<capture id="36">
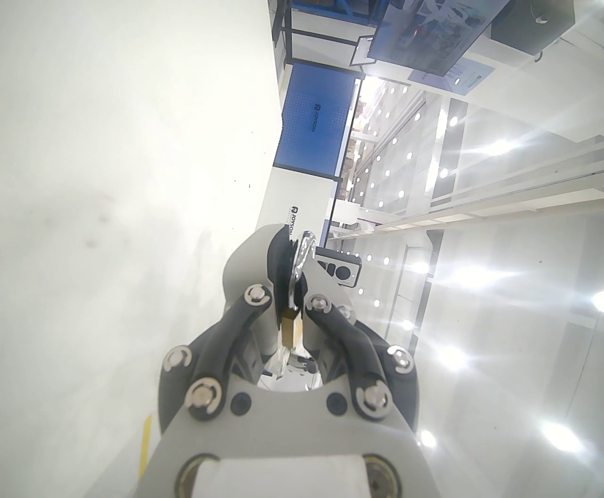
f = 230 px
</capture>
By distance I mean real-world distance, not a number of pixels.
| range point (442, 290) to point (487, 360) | 1.64 meters |
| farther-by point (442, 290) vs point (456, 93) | 2.10 meters |
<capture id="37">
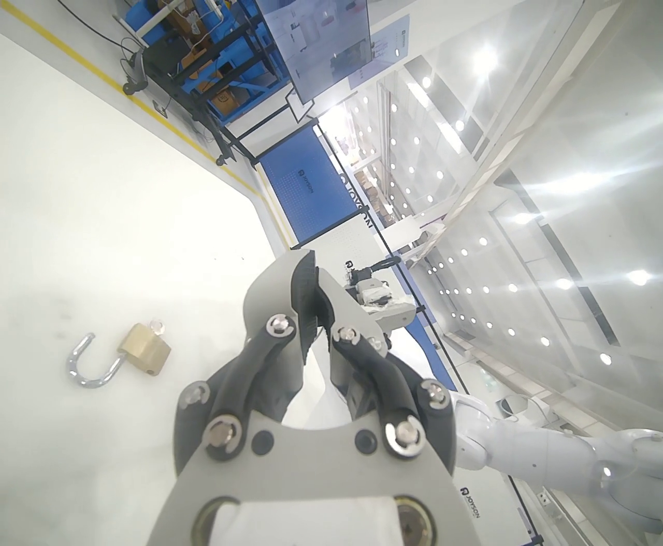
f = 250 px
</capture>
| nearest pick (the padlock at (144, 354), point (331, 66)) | the padlock at (144, 354) |
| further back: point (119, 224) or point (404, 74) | point (404, 74) |
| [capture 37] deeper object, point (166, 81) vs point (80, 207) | point (166, 81) |
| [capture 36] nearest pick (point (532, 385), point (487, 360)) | point (532, 385) |
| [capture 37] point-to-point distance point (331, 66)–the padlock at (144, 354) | 2.92 meters |
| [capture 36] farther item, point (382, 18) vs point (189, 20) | point (382, 18) |
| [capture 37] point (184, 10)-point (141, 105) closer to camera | point (141, 105) |
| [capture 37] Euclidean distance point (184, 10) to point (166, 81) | 1.13 meters |
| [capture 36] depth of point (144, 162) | 0.16 meters |
